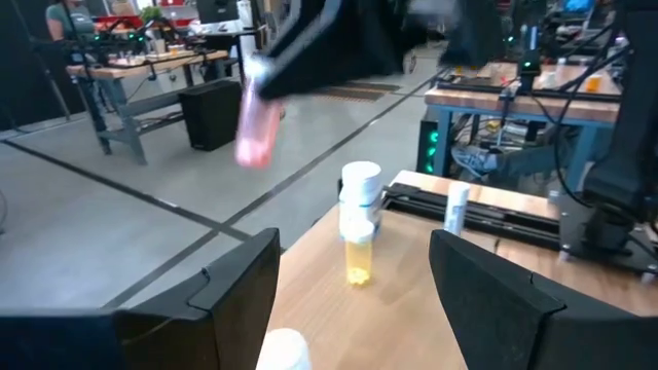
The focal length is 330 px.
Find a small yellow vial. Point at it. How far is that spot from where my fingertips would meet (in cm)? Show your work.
Where the fingertips would meet: at (362, 246), depth ≈ 11.0 cm
Small yellow vial: at (360, 232), depth ≈ 29.4 cm
Ahead = object depth − fingertip depth = 29.4 − 11.0 = 18.4 cm
Right of the fingertips ≈ 1.5 cm
Down from the fingertips ≈ 2.0 cm
Total distance = √(ahead² + right² + down²) = √(18.4² + 1.5² + 2.0²) = 18.6 cm
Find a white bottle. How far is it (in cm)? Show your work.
Position in the image: (360, 198)
Edge pixels: (339, 200), (380, 200)
Apparent span = 380 − 339 = 41 px
Physical span ≈ 4.5 cm
Distance from the camera = focal length × physical span / apparent span = 330 × 4.5 / 41 = 36.2 cm
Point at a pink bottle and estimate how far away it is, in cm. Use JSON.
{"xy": [259, 111], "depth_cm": 20.5}
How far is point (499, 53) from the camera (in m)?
0.18
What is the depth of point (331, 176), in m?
2.75
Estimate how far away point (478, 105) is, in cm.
161.3
